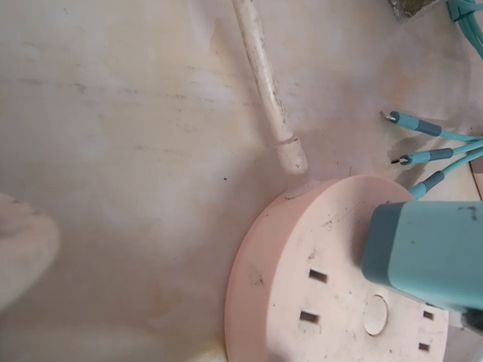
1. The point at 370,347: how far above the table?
0.029 metres
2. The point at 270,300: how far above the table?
0.029 metres
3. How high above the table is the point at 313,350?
0.029 metres
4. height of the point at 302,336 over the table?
0.029 metres
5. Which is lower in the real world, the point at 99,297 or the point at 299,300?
The point at 99,297
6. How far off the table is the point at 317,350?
0.029 metres
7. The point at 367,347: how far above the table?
0.030 metres
